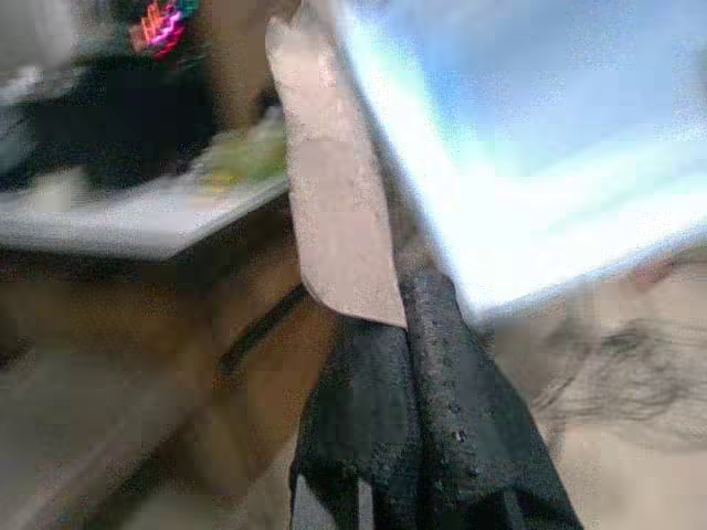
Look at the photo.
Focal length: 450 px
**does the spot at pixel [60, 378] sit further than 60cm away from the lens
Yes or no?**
Yes.

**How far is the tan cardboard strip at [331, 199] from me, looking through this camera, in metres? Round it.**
About 0.09m.

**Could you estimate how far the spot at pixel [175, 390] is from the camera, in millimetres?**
About 863mm.

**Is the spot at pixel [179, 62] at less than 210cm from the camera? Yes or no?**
Yes.

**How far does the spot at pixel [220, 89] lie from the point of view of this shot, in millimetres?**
About 914mm.

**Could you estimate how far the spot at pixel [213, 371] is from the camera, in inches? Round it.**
About 36in.

